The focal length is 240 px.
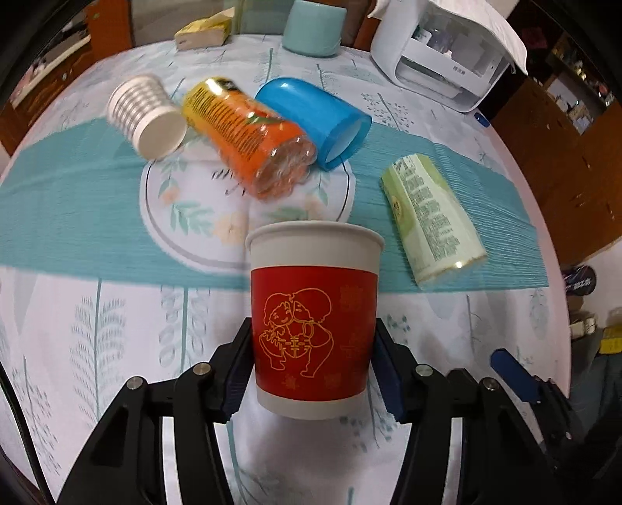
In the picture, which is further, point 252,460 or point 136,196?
point 136,196

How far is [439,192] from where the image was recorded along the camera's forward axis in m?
0.159

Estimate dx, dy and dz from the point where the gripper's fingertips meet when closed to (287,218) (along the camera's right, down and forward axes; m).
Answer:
(-0.017, -0.071, 0.058)

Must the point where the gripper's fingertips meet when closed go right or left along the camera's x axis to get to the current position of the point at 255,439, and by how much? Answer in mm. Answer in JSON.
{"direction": "left", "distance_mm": 36}

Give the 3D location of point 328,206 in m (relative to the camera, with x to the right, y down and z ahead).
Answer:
(0.016, -0.049, 0.201)

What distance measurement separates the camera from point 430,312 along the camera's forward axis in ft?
0.616

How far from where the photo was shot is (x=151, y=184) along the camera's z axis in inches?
6.75

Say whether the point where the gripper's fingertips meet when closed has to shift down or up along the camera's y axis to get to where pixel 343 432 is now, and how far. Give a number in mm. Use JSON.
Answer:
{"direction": "down", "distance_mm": 85}

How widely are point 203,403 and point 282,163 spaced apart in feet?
0.479

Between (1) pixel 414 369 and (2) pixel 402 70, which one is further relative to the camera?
(2) pixel 402 70

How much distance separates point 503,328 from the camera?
20.3cm

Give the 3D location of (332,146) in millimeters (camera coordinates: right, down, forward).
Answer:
(19, -95, 178)

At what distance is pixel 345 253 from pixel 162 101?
20.4 centimetres

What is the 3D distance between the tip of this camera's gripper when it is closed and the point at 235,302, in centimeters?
5.7

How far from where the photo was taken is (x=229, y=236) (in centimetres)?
17.2

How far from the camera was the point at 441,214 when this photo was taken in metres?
0.153

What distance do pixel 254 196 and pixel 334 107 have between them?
0.103 meters

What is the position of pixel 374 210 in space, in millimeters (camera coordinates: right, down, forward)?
(59, -49, 211)

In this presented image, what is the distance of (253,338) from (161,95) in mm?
220

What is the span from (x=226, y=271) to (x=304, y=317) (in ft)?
0.323

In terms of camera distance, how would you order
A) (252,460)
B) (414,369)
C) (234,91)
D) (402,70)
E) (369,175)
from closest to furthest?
(414,369), (252,460), (234,91), (369,175), (402,70)

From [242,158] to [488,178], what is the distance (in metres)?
0.391

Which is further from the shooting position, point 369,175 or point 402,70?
point 402,70

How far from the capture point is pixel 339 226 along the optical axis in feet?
0.275

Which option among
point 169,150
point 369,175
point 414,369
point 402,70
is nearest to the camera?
point 414,369

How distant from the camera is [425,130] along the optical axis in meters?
0.298

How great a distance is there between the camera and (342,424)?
141mm
